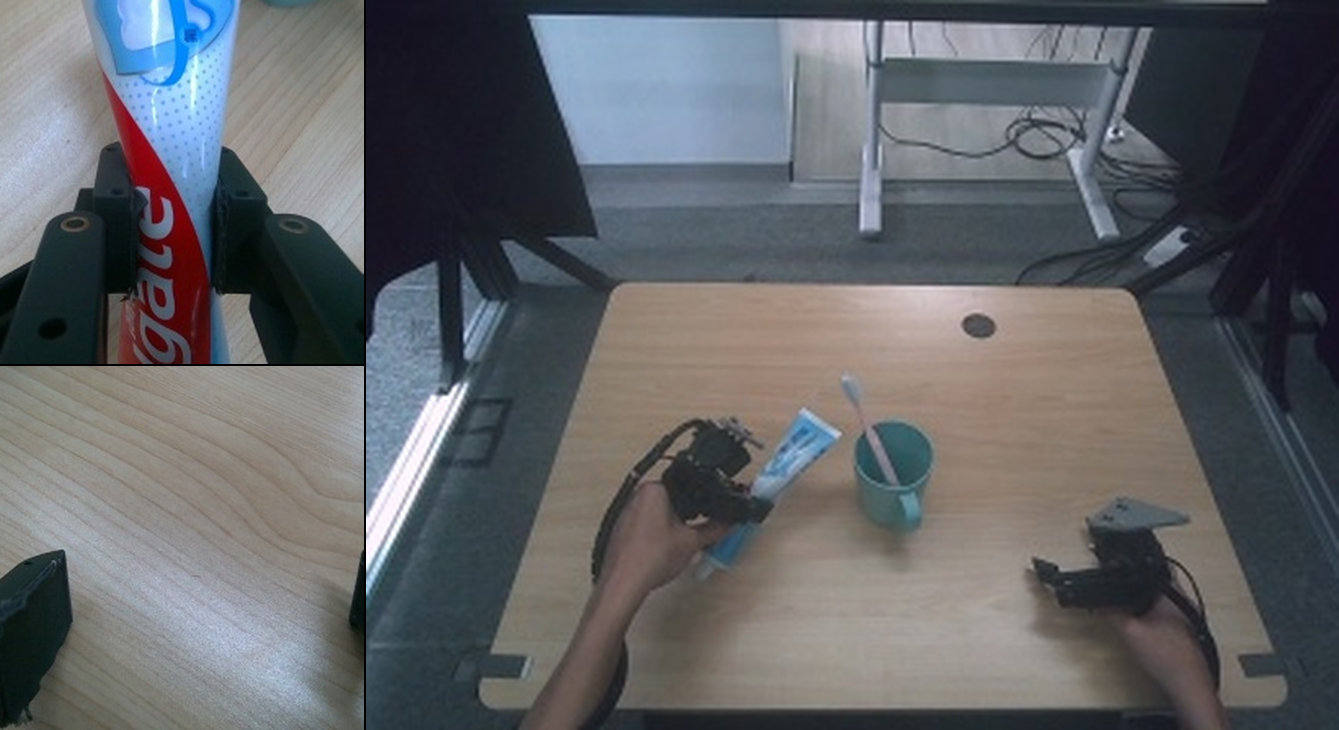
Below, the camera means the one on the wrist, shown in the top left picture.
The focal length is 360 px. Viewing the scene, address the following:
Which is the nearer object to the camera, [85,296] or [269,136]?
[85,296]

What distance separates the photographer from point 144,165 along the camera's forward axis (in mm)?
84

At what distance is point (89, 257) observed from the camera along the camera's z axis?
0.211 ft

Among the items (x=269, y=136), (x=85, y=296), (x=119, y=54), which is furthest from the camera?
(x=269, y=136)

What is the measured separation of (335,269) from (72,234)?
1.96 inches

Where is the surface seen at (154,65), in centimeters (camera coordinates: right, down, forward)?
(-0.6, -2.5, 7.7)

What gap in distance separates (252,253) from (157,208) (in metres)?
0.025

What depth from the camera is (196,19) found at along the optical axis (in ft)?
0.250

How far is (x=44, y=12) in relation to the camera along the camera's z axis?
153 millimetres

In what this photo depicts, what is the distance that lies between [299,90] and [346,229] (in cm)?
7.1

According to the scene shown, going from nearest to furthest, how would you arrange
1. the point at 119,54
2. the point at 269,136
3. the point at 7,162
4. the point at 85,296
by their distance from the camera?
the point at 85,296 < the point at 119,54 < the point at 7,162 < the point at 269,136

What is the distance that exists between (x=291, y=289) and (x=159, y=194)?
0.035 m

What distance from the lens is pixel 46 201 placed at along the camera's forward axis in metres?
0.145

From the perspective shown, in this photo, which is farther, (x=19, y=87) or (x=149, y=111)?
(x=19, y=87)

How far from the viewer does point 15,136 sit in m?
0.144

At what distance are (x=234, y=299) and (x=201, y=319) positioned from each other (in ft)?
0.236

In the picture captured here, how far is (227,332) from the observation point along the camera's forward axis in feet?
0.519

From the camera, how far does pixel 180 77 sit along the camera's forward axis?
7.9cm

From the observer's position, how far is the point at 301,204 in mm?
175

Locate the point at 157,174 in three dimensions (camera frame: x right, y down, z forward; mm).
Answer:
(-6, -2, 84)

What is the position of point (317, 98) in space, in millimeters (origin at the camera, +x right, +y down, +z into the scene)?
(67, -42, 184)

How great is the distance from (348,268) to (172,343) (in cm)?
4.9

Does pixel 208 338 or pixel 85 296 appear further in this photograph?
pixel 208 338
